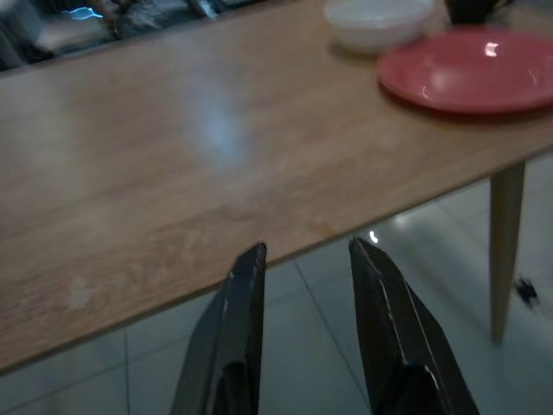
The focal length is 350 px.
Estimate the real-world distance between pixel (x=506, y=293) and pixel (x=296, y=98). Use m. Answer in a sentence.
That's roughly 0.631 m.

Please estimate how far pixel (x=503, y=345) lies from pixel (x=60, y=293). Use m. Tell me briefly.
Roughly 0.947 m.

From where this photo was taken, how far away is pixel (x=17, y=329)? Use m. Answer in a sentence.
Pixel (x=17, y=329) sits about 0.266 m away.

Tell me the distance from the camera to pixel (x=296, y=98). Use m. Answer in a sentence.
The camera is 0.462 m from pixel (x=296, y=98).

